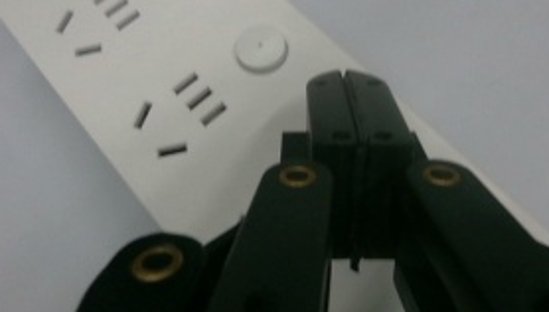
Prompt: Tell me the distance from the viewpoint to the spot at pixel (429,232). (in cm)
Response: ~6.6 cm

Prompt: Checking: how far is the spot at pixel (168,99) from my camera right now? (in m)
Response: ~0.120 m

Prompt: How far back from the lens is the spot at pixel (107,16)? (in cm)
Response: ~13.1 cm

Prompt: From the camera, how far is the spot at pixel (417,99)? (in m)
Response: ~0.144 m

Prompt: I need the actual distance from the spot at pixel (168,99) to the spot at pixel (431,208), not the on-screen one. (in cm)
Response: ~7.9 cm

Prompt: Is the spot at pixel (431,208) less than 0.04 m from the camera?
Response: nope

